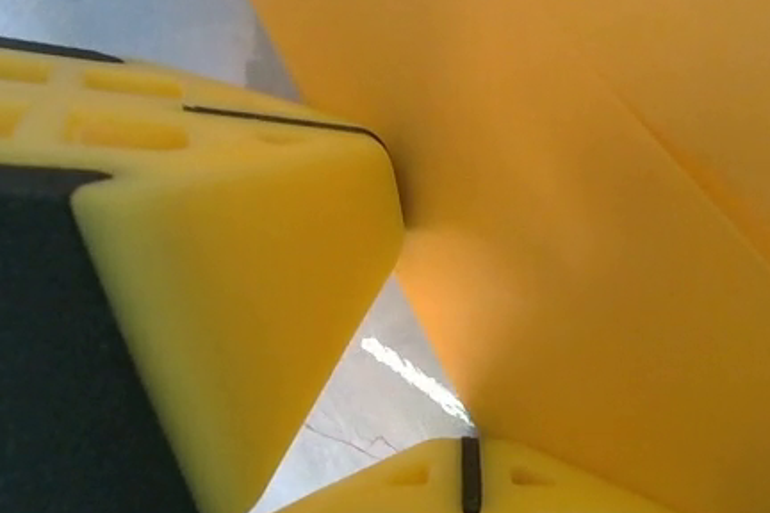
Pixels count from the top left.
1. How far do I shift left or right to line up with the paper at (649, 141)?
0.6 in to the right
